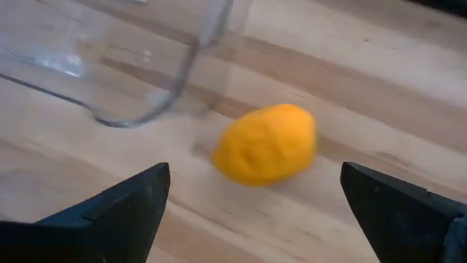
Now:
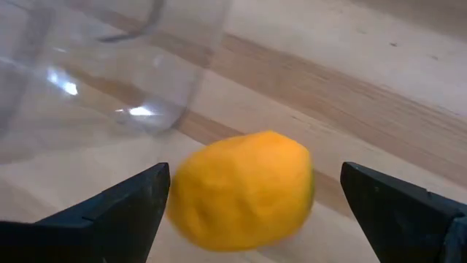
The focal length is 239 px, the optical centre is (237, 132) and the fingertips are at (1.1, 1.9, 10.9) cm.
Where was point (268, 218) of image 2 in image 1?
[291, 158]
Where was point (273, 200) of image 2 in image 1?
[293, 146]
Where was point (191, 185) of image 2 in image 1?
[237, 140]
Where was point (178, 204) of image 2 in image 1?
[228, 154]
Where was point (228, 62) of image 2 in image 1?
[247, 57]
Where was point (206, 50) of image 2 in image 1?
[231, 49]
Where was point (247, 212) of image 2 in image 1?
[277, 154]
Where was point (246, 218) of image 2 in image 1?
[276, 158]
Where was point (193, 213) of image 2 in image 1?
[239, 159]
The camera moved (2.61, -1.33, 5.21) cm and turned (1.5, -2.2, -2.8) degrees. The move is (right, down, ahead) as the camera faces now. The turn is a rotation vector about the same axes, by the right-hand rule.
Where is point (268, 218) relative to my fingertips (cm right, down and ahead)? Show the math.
In image 1: (291, 158)
Lens distortion: small
Without the rotation = (291, 158) rotated by (-1.5, 2.2, 2.8) degrees = (299, 167)
Parallax in y = 167 − 218 = -51 px
Pixels from centre = 167 − 132 = 35 px
Depth = (focal length × move down − pixels from centre × move ahead) ÷ parallax = (239 × (-1.33) − 35 × 5.21) ÷ (-51) = (-317.87 − 182.35) ÷ (-51) = -500.22 ÷ (-51) = 9.8 cm
Right of the camera = (x − centre x) × depth ÷ focal length = (268 − 237) × 9.8 ÷ 239 = 1.3 cm
Down from the camera = (y − centre y) × depth ÷ focal length = (218 − 132) × 9.8 ÷ 239 = 3.5 cm
From the fingertips = (right, down, depth) − fingertips = (1.3, 3.5, 9.8) − (1.1, 1.9, 10.9) = (0.2, 1.6, -1.1) cm
Between the fingers? maybe
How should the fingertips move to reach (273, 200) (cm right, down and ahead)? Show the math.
In image 1: (293, 146)
Lens distortion: small
Without the rotation = (293, 146) rotated by (-1.5, 2.2, 2.8) degrees = (302, 155)
Parallax in y = 155 − 200 = -45 px
Pixels from centre = 155 − 132 = 23 px
Depth = (focal length × move down − pixels from centre × move ahead) ÷ parallax = (239 × (-1.33) − 23 × 5.21) ÷ (-45) = (-317.87 − 119.83) ÷ (-45) = -437.7 ÷ (-45) = 9.7 cm
Right of the camera = (x − centre x) × depth ÷ focal length = (273 − 237) × 9.7 ÷ 239 = 1.5 cm
Down from the camera = (y − centre y) × depth ÷ focal length = (200 − 132) × 9.7 ÷ 239 = 2.8 cm
From the fingertips = (right, down, depth) − fingertips = (1.5, 2.8, 9.7) − (1.1, 1.9, 10.9) = (0.4, 0.9, -1.2) cm
Between the fingers? yes
